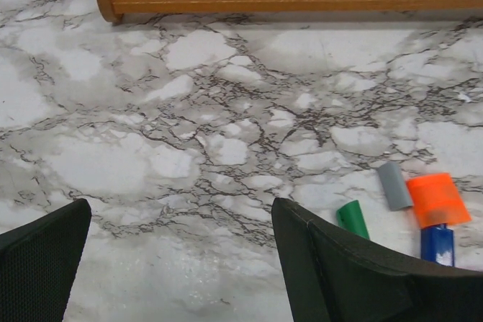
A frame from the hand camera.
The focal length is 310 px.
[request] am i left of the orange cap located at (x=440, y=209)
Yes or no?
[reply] yes
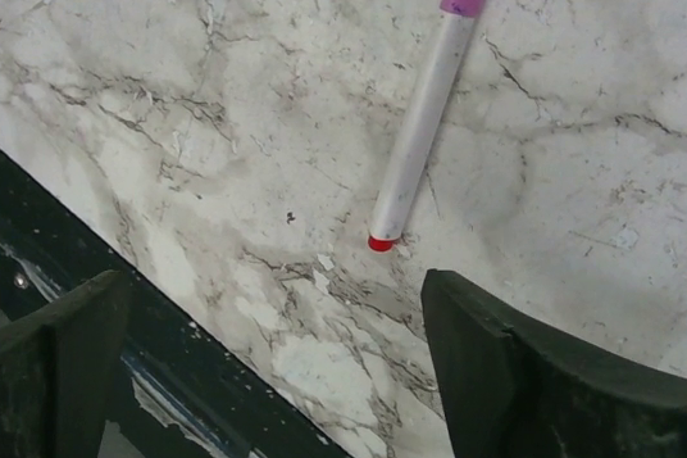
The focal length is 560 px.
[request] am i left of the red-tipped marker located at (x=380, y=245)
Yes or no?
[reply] yes
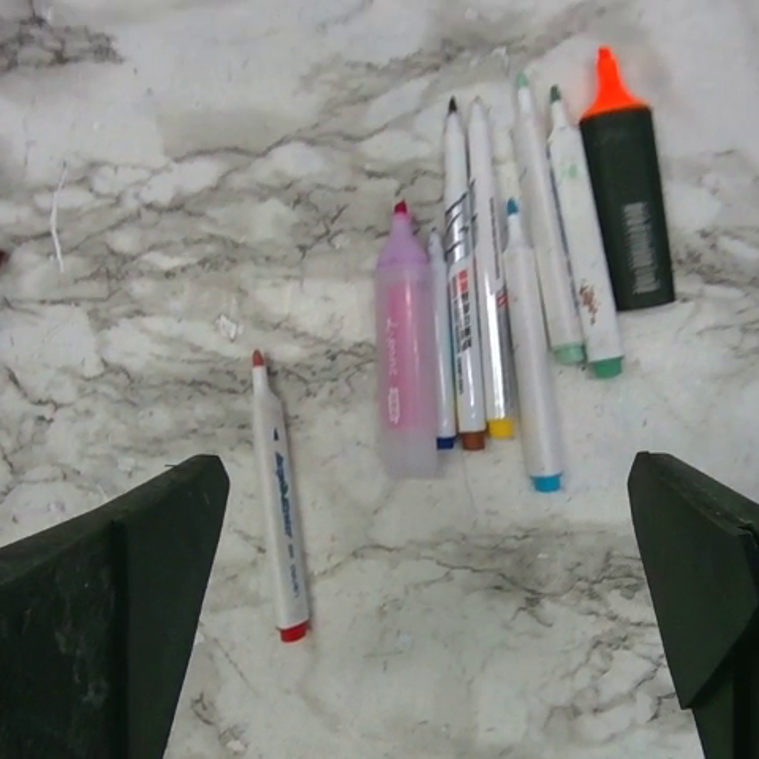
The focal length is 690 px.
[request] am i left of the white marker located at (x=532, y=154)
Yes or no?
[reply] yes
